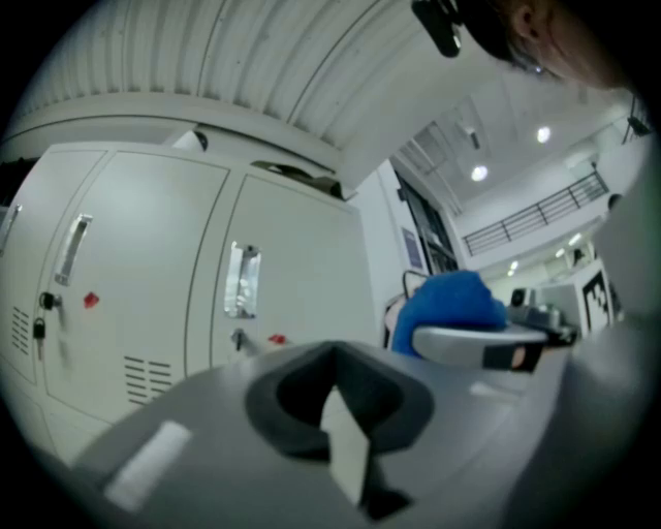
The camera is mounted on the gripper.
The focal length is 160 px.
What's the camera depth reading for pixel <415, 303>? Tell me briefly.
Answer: Somewhere near 10.9 cm.
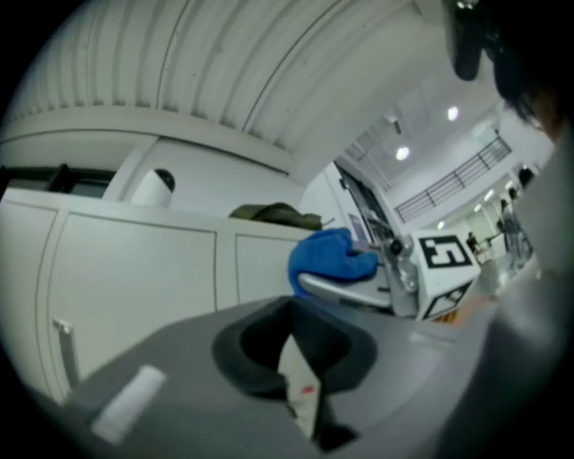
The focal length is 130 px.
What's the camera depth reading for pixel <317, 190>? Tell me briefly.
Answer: Somewhere near 145.4 cm.
